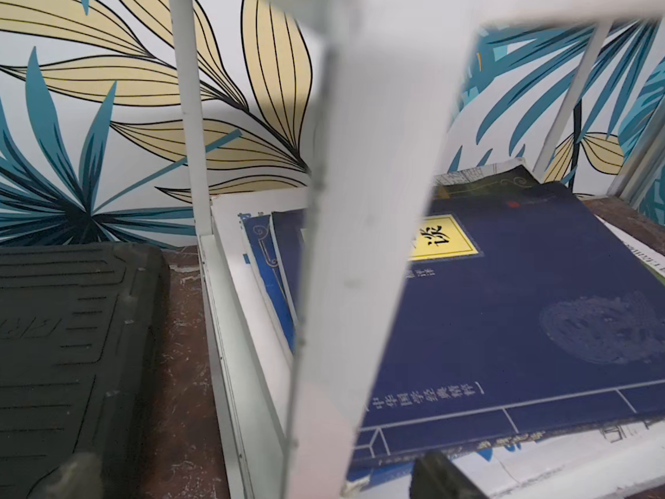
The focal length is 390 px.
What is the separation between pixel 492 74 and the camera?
1.935 ft

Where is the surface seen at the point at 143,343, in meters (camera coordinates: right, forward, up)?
(-0.164, 0.314, -0.077)

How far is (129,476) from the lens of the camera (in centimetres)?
24.9

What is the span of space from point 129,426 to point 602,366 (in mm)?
277

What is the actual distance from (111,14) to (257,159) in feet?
0.74

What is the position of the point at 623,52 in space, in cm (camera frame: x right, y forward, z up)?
(40.1, 65.1, 26.5)

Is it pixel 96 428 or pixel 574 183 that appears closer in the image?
pixel 96 428

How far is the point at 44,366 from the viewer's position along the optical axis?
274 millimetres

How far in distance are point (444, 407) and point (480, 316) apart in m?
0.05

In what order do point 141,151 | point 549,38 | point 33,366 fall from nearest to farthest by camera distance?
1. point 33,366
2. point 141,151
3. point 549,38

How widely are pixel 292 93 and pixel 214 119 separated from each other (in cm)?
10.2

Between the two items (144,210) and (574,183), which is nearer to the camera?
(144,210)

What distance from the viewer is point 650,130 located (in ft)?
2.48

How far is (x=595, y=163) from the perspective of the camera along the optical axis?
0.77m

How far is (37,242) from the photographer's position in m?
0.46

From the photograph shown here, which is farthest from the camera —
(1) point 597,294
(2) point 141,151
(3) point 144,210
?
(3) point 144,210

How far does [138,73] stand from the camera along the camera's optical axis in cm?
40.2

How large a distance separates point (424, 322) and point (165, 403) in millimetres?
279

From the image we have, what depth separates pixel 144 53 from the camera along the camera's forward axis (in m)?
0.40

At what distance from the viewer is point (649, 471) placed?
0.609ft

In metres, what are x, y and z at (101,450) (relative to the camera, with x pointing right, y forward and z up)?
(-0.155, 0.238, -0.127)

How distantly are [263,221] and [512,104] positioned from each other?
1.727 ft

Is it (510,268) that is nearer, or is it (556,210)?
(510,268)
